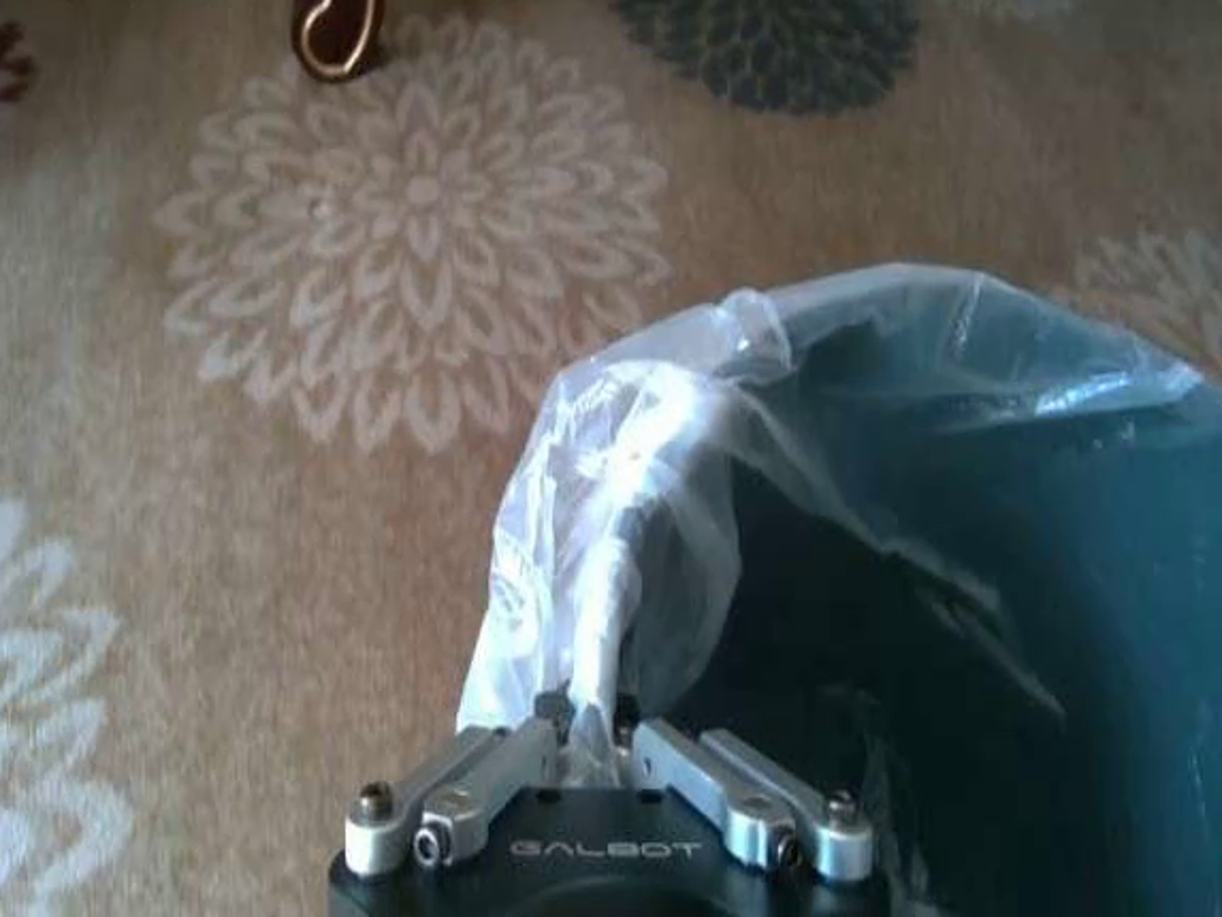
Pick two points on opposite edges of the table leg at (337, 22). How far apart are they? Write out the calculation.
Real span ≈ 8.3 cm
Edge pixels: (293, 22), (380, 22)
Span in pixels = 380 - 293 = 87 px
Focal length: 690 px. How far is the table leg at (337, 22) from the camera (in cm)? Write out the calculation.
Distance = focal length * real span / span in pixels = 690 * 8.3 / 87 = 65.8 cm
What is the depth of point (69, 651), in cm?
42.5
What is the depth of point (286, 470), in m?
0.492
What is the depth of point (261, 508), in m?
0.477
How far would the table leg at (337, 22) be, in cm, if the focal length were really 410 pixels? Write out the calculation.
Distance = focal length * real span / span in pixels = 410 * 8.3 / 87 = 39.1 cm
